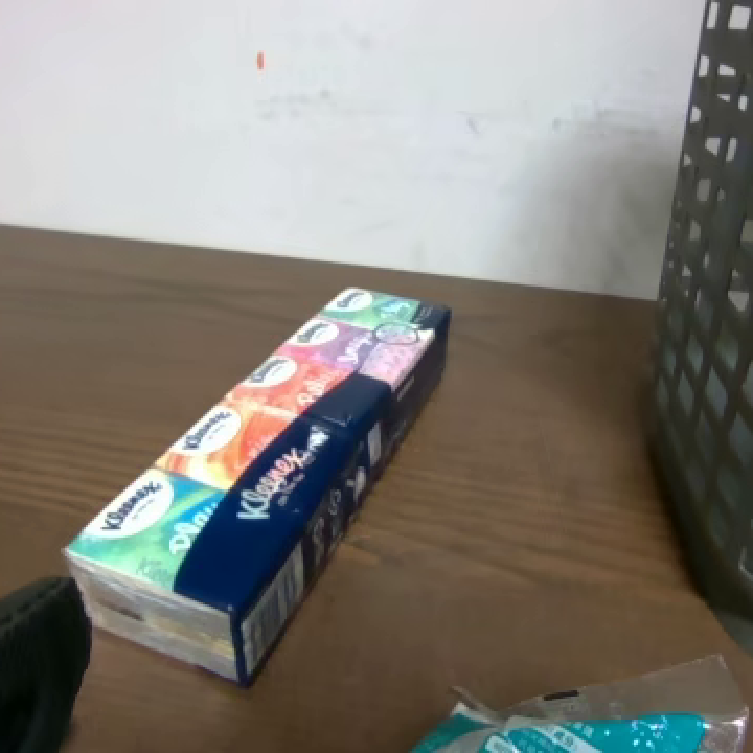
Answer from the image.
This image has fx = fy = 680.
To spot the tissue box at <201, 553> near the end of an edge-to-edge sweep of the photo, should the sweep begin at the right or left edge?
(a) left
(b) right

(b)

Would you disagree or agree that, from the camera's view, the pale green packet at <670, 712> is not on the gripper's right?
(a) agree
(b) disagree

(b)

